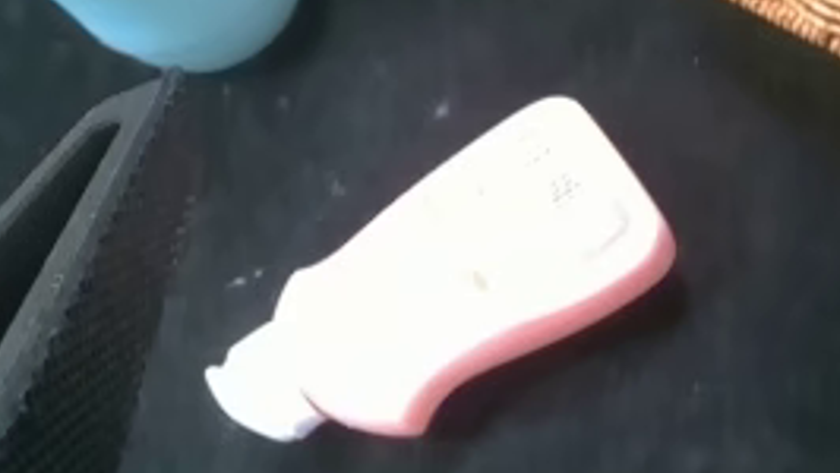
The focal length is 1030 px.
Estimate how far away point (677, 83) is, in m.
0.278
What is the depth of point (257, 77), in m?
0.320
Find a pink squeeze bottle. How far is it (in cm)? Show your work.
Location: (522, 244)
Edges: (247, 424), (628, 170)
Size in the image = sqrt((628 - 247)^2 + (424 - 170)^2) = 458 px
True size: about 11.1 cm
Distance from the camera = focal length * true size / size in the image = 1030 * 11.1 / 458 = 25.0 cm
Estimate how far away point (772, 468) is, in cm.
22.8
